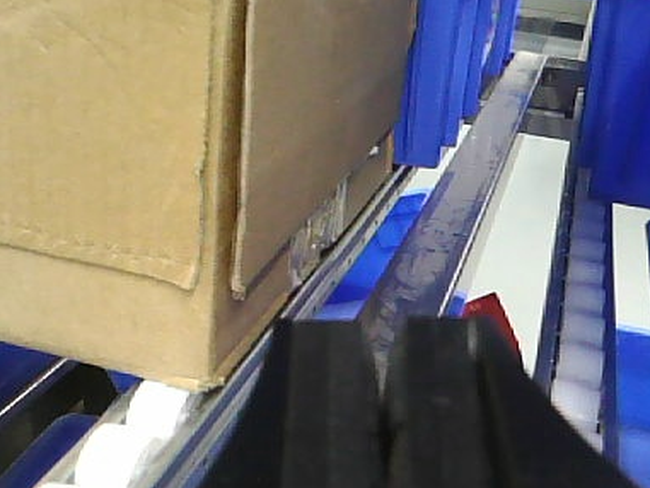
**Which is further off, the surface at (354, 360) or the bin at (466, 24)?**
bin at (466, 24)

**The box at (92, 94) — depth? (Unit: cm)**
32.4

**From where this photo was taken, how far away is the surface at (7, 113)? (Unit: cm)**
34.1

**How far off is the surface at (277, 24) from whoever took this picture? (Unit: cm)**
33.7

